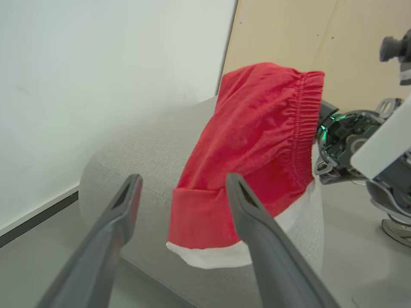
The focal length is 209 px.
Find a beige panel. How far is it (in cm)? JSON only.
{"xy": [290, 34], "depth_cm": 123.3}
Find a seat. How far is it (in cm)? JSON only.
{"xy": [144, 154], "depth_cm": 49.9}
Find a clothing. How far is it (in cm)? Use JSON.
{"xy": [257, 141], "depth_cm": 18.6}
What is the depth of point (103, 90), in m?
0.74
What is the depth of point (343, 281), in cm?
70.2
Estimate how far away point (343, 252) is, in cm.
81.0
